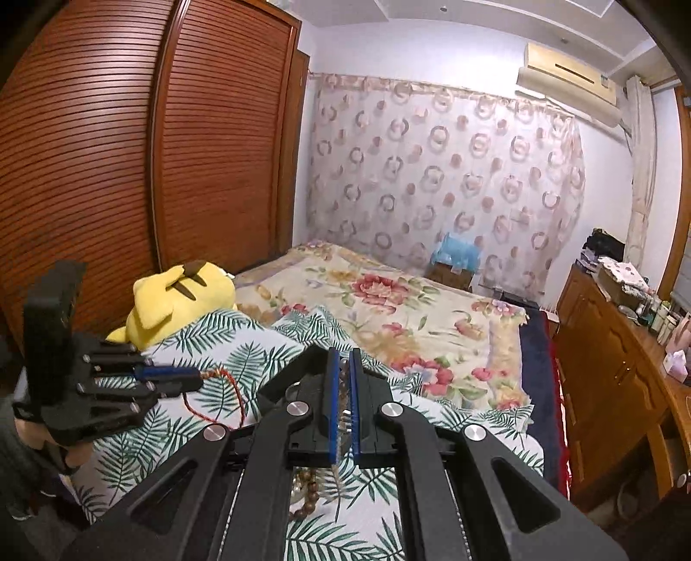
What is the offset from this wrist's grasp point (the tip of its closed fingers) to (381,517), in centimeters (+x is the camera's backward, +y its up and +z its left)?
(-9.0, -22.1, -4.2)

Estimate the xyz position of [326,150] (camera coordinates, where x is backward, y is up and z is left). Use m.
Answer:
(-2.077, 1.218, 0.153)

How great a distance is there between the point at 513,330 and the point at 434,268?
907 millimetres

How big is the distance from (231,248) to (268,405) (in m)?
1.06

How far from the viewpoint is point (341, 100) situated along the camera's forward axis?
1826mm

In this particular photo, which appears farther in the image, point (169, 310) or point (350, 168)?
point (350, 168)

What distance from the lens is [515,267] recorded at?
1.76m

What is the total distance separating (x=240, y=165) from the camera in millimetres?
1059

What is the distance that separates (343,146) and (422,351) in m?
1.82

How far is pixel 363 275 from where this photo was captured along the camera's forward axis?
140.3cm

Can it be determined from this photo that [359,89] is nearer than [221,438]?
No

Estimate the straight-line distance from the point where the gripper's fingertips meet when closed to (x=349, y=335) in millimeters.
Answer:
809

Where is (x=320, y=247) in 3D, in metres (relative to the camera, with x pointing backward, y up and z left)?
(-1.568, 0.262, 0.139)

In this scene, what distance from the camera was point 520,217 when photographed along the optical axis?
1.62 meters

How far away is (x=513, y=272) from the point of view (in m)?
1.78

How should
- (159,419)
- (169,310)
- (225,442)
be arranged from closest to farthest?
1. (225,442)
2. (159,419)
3. (169,310)

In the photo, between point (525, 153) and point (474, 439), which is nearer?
point (474, 439)

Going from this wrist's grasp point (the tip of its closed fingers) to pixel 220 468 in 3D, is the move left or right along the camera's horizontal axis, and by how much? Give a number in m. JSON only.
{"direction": "left", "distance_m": 0.034}

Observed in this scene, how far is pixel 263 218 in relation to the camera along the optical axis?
1.34 m

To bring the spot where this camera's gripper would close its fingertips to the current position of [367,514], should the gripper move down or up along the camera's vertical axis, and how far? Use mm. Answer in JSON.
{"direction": "down", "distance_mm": 217}

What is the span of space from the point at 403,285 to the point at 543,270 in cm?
129.7

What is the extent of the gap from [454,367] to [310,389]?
87.9cm

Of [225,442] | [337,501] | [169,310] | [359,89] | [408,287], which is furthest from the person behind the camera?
[359,89]

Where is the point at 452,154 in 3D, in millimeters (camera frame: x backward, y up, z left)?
(-1696, 1029, -815)

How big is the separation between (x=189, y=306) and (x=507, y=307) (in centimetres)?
145.1

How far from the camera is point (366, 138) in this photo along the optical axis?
1901 millimetres

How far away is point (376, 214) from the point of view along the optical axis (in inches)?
84.10
